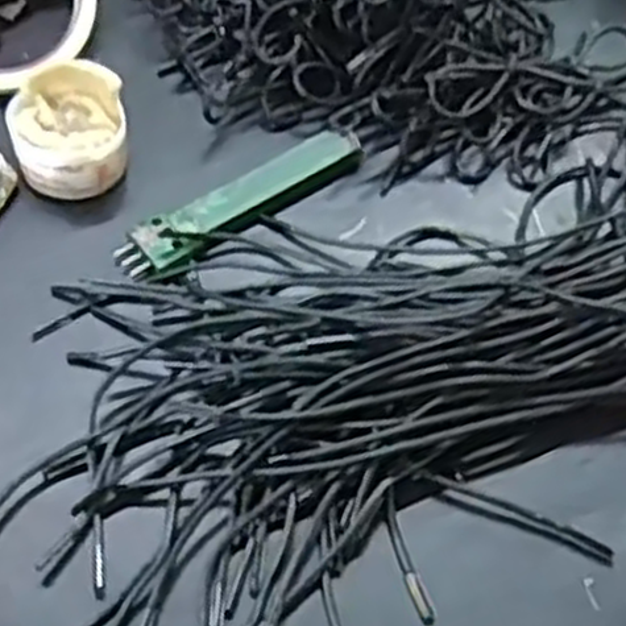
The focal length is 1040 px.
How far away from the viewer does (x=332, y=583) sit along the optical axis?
0.331 metres

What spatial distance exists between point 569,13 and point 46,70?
0.814 ft

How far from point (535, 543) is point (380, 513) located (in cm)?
5.1

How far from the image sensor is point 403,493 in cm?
35.2

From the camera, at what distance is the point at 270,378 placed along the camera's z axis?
1.161 feet

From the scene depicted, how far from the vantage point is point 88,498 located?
33.7 centimetres

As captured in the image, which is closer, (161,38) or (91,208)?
(91,208)

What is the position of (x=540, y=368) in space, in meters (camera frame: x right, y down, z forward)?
(0.077, 0.019, 0.358)

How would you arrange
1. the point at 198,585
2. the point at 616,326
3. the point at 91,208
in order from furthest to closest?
1. the point at 91,208
2. the point at 616,326
3. the point at 198,585

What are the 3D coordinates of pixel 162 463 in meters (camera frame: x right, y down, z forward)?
(-0.051, 0.051, 0.349)

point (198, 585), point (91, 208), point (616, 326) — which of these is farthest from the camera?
point (91, 208)

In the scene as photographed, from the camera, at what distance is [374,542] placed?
13.37 inches

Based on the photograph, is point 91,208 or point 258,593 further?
point 91,208

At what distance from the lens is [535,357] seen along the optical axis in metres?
0.359

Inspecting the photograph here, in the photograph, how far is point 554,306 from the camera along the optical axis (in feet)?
1.189

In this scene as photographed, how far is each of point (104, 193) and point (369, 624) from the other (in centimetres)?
20.0

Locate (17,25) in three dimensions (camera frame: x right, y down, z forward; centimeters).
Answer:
(-13.7, -13.4, 47.1)

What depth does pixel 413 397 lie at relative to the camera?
0.354 m

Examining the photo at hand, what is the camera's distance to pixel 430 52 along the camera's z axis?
0.432 m

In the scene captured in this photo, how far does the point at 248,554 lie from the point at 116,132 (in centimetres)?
17.0

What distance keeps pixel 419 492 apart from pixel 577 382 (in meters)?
0.065

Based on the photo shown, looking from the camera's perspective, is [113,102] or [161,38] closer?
[113,102]

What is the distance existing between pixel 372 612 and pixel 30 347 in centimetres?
15.2
